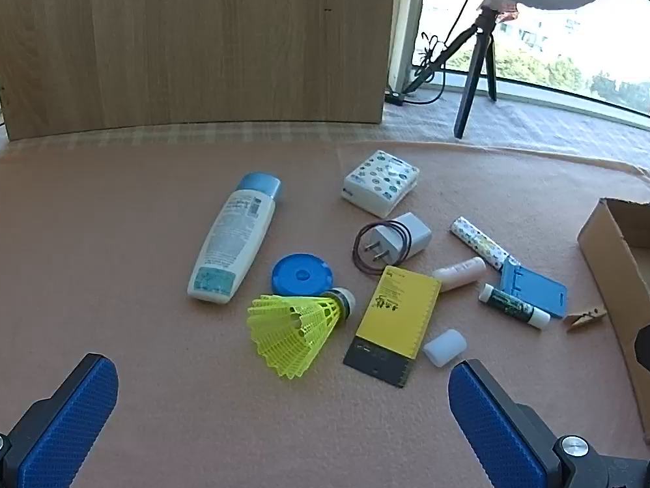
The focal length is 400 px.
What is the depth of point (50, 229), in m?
0.370
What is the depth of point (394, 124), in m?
0.524
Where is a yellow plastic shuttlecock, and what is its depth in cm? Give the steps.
Position in the image: (290, 341)
Edge pixels: (266, 295), (324, 341)
Span in pixels = sqrt((324 - 266)^2 + (341 - 295)^2) = 74 px
Physical span: about 4.9 cm
Distance = focal length * physical span / span in pixels = 400 * 4.9 / 74 = 26.5 cm
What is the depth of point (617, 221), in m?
0.348
